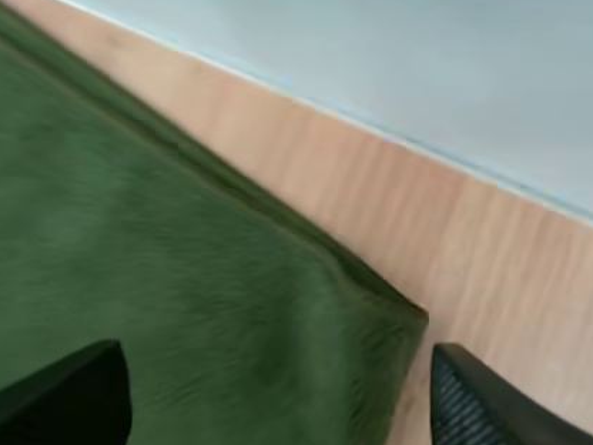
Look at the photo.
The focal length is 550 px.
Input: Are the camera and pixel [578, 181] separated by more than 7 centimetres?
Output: Yes.
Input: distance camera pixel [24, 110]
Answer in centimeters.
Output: 14.9
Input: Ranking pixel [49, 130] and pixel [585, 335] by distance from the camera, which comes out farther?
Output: pixel [49, 130]
